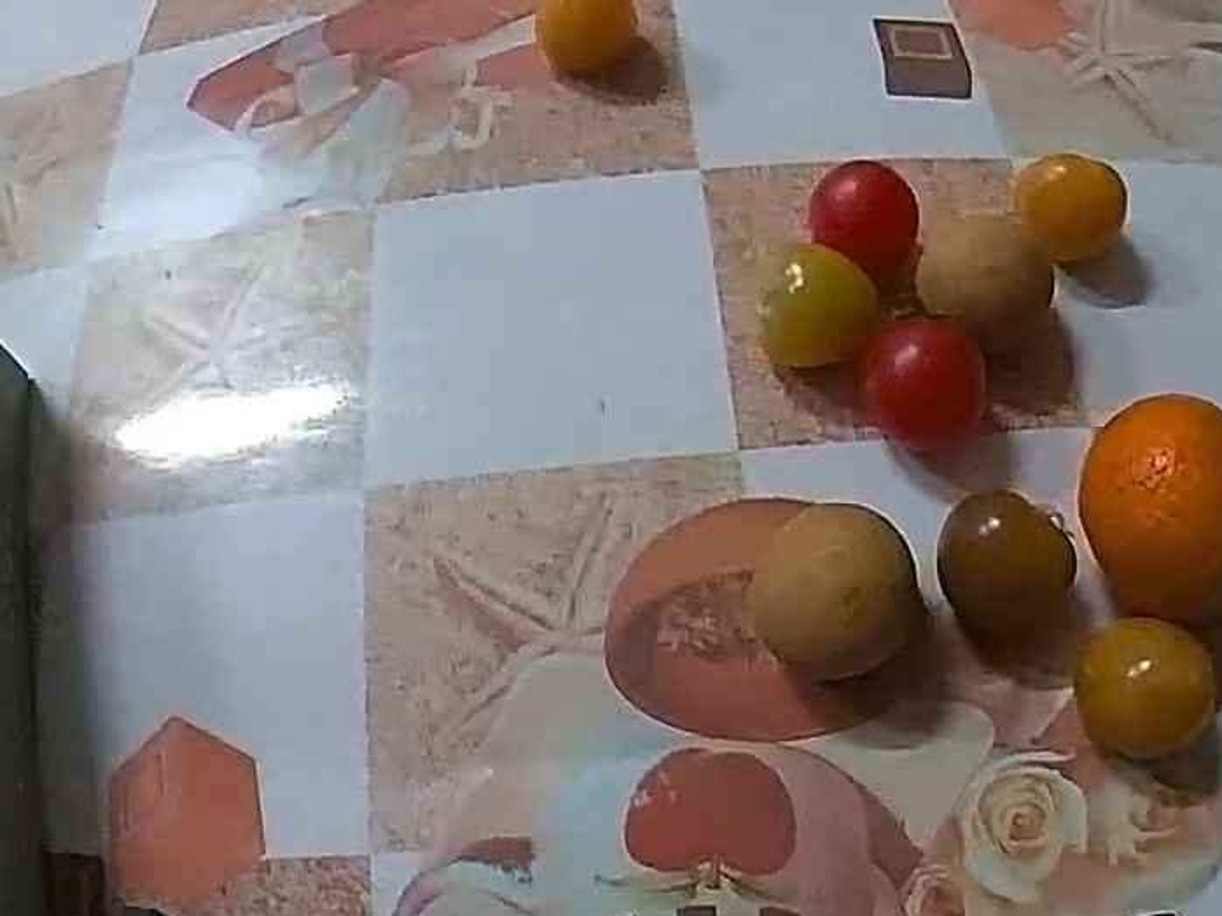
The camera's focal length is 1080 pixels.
Prompt: Where, left or right, would the large orange at x=1177, y=490 be in a left-right mirrored copy of the picture?
Response: left

Prompt: If the gripper drifted off the brown fruit at x=838, y=591 and ended up over the large orange at x=1177, y=490, which way did it drift, right or left?
Response: right

Prompt: To close the gap between the yellow fruit at x=1138, y=670 and the brown fruit at x=838, y=591 by moving only the brown fruit at x=838, y=591, which way should the arm slide it in the image, left or right?
Response: right

Prompt: In which direction, right or left, would the yellow fruit at x=1138, y=670 travel across the frame if it were taken away from the middle?
Response: right

